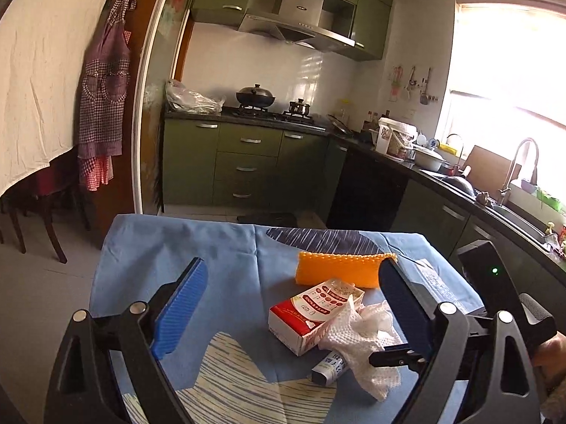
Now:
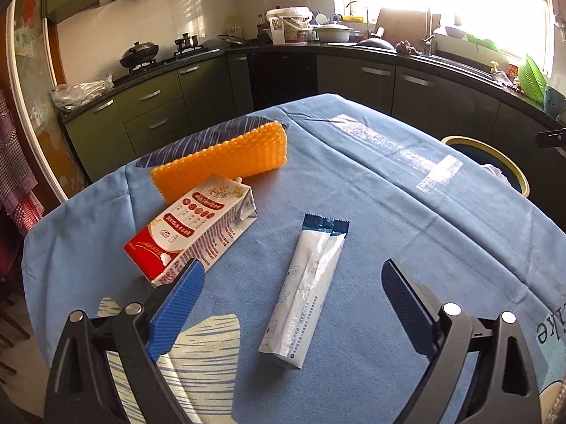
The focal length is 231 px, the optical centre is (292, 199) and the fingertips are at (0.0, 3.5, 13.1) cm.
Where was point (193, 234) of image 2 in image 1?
[329, 314]
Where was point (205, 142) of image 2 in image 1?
[327, 244]
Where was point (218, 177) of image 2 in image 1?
[339, 280]
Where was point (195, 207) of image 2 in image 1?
[325, 296]
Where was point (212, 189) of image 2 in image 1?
[335, 287]
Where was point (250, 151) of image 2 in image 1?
[363, 269]
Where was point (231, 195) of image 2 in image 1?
[351, 294]
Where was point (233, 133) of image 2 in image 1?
[348, 245]
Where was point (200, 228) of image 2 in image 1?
[334, 311]
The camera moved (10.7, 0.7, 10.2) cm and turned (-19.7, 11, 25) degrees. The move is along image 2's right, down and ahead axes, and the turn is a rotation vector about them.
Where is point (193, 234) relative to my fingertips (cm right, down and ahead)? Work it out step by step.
In image 1: (329, 314)
Lens distortion: too large to triangulate
Depth: about 15.7 cm
Right of the camera: about -7.3 cm
Down from the camera: about 2.6 cm
From the fingertips = (right, down, depth) - fingertips = (-7.3, 2.6, 15.7) - (0.0, 3.5, 13.1) = (-7.3, -0.9, 2.6) cm
Between the fingers? no
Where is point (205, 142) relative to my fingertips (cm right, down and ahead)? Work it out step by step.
In image 1: (327, 244)
Lens distortion: too large to triangulate
Depth: about 30.7 cm
Right of the camera: about -12.4 cm
Down from the camera: about -8.1 cm
From the fingertips = (right, down, depth) - fingertips = (-12.4, -8.1, 30.7) - (0.0, 3.5, 13.1) = (-12.4, -11.6, 17.6) cm
Between the fingers? no
